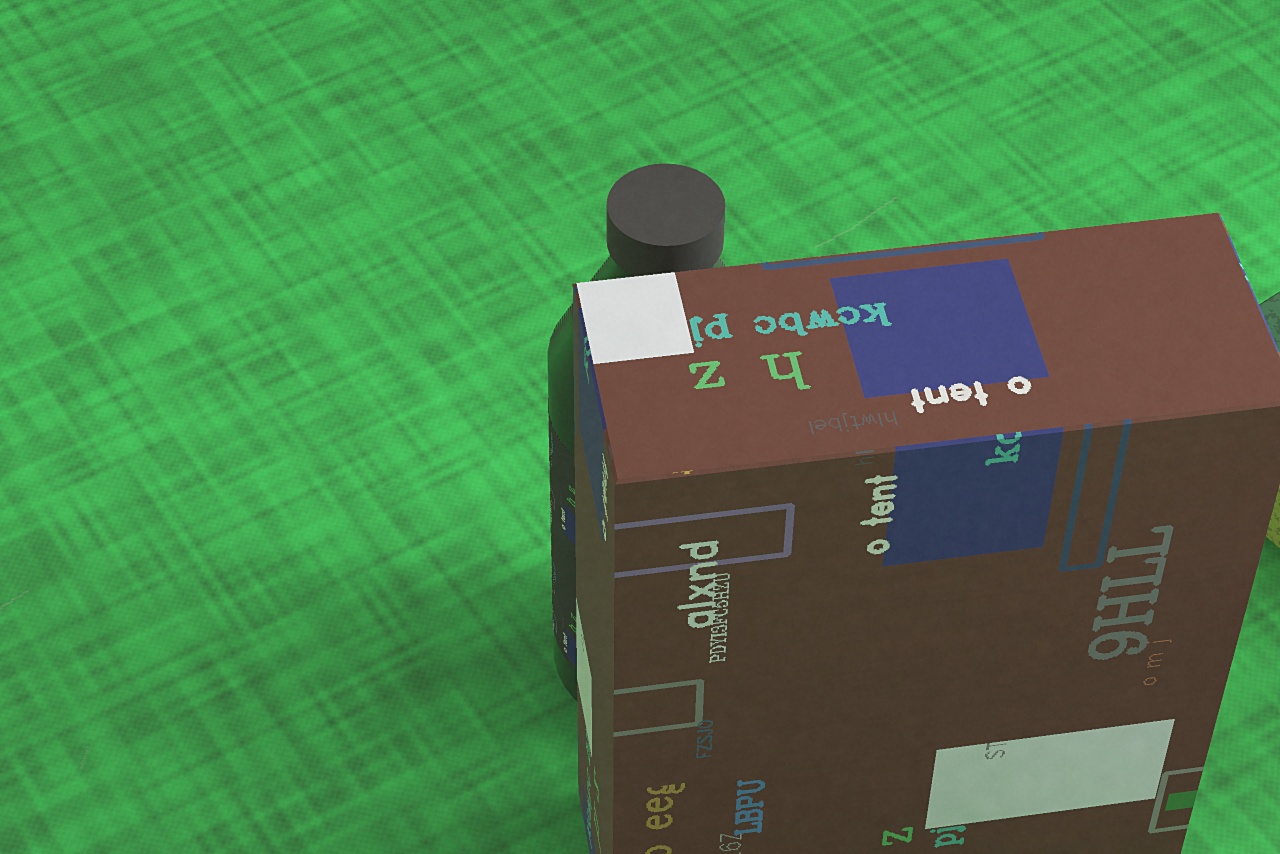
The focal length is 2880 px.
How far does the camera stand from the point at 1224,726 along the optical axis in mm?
846

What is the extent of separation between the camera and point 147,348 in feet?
3.097

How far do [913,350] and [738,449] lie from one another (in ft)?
0.167

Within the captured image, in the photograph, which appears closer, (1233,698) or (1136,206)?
(1233,698)

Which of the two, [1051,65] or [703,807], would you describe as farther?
[1051,65]

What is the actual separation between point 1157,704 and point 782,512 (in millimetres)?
138

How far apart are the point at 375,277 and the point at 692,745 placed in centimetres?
30.4

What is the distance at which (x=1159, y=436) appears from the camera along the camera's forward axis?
2.136 feet

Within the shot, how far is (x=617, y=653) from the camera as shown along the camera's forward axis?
0.678 meters

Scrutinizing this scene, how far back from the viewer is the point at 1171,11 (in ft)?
3.487

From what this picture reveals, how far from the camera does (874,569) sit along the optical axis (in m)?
0.670

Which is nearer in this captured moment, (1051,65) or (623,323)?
(623,323)

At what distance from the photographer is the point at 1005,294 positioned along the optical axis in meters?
0.672

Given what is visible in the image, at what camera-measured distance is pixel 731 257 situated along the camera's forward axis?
0.975 metres

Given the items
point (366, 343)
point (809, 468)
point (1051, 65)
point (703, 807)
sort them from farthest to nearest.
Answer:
point (1051, 65), point (366, 343), point (703, 807), point (809, 468)

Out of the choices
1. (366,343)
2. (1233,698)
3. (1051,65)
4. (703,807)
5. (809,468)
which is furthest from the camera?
(1051,65)

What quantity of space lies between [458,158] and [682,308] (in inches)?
13.88

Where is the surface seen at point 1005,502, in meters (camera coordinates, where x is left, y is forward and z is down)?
(-0.084, 0.660, 0.017)

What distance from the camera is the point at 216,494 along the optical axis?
0.902 meters

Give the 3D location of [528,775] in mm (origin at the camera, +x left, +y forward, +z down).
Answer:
(32, 832, 101)

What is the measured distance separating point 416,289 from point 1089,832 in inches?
12.38

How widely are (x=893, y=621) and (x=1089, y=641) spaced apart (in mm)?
54

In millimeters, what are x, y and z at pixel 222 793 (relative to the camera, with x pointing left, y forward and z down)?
(120, 827, 105)
